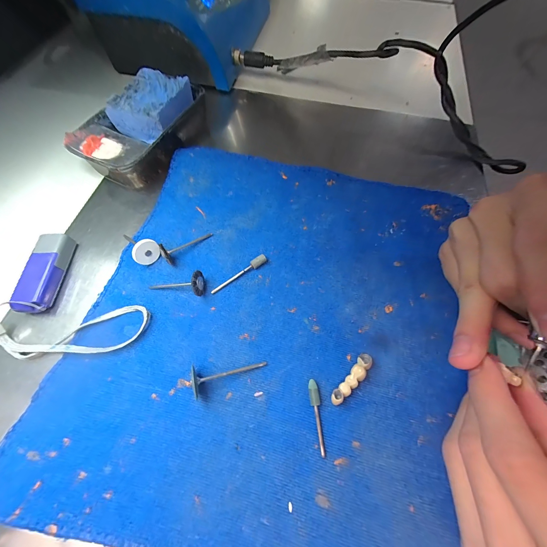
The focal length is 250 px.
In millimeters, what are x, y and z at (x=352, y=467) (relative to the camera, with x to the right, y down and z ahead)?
(46, 112, 142)

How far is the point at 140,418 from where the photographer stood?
152 mm

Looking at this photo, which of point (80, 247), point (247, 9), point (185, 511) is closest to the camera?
point (185, 511)

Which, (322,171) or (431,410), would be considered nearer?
(431,410)

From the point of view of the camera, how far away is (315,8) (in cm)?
46.7

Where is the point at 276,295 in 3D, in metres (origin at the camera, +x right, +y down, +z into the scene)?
(0.002, 0.016, 0.186)

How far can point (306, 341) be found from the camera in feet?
0.565

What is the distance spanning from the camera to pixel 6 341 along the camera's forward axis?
169mm

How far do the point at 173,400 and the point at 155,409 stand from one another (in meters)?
0.011

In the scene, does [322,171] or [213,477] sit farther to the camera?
[322,171]

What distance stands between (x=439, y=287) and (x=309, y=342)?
0.112m

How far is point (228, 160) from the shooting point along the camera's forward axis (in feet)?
0.799

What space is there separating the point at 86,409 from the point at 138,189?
18.4cm

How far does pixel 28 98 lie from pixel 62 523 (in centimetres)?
43.7

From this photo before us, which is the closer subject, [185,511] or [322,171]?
[185,511]

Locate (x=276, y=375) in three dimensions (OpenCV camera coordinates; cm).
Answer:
(0.2, 6.7, 16.3)

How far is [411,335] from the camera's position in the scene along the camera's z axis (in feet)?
0.578

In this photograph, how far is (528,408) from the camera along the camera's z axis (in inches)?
4.92

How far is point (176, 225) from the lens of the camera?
0.697 feet

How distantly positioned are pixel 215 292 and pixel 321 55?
27.5cm

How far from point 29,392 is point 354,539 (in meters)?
0.211

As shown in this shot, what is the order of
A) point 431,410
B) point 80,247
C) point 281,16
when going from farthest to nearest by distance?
point 281,16 > point 80,247 > point 431,410

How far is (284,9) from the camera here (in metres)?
0.481
